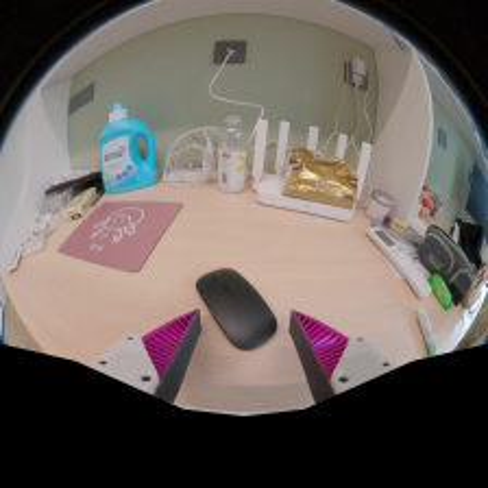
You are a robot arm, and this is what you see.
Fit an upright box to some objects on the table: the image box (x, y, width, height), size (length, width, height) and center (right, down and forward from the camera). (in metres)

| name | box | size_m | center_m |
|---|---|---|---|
| black computer mouse | [196, 268, 81, 83] | [0.101, 0.051, 0.025] | [-0.010, 0.070, 0.200] |

